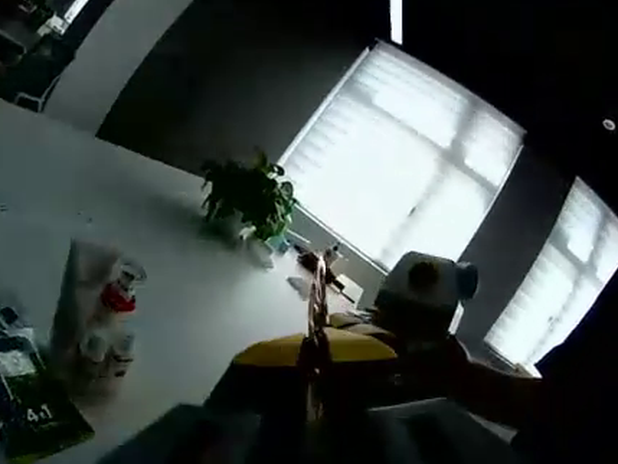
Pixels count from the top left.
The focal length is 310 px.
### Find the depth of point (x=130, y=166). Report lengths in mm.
It's roughly 1024 mm from the lens.

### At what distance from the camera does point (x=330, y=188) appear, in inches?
Estimated at 102.5 in.

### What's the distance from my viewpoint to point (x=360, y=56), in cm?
Maybe 251.9 cm.

